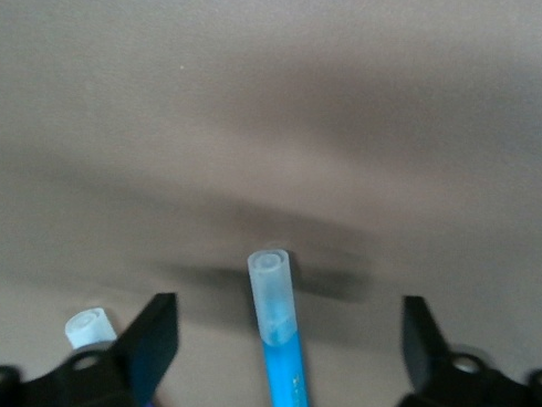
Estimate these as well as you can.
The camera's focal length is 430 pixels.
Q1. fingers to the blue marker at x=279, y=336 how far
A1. 15mm

